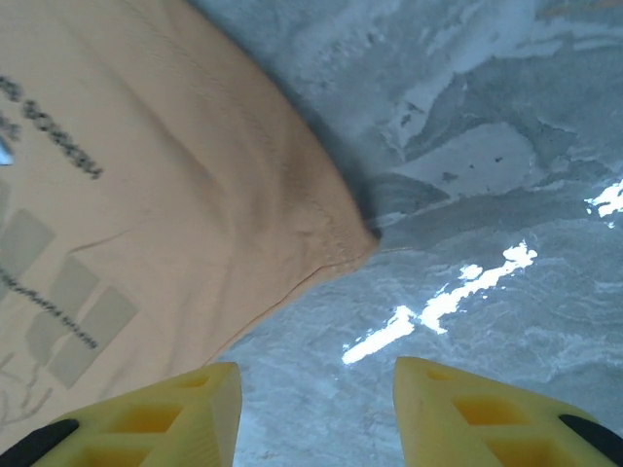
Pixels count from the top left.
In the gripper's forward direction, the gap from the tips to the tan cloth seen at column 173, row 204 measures 0.062 metres.
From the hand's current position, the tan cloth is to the left.
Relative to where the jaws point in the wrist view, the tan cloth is 0.022 metres up.
